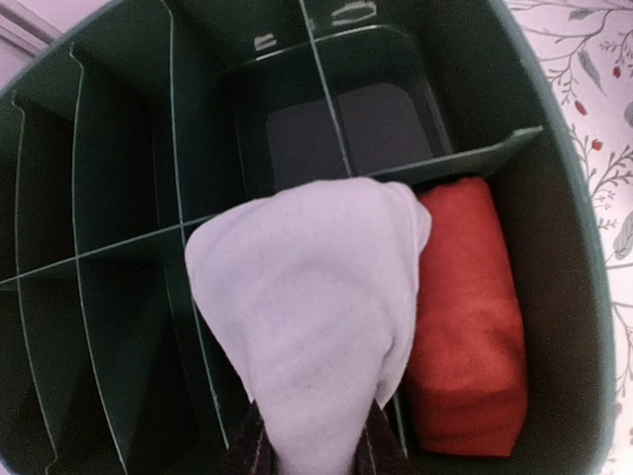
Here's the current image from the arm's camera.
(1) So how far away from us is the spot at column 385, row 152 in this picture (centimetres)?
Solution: 16.3 cm
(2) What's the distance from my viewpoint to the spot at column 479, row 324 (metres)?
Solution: 0.104 m
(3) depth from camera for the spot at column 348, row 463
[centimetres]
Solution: 6.4 cm
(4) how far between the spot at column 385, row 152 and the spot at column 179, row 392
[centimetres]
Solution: 17.0 cm
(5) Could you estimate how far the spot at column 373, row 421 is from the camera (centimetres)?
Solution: 6.9 cm
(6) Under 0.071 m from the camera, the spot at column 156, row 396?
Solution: No
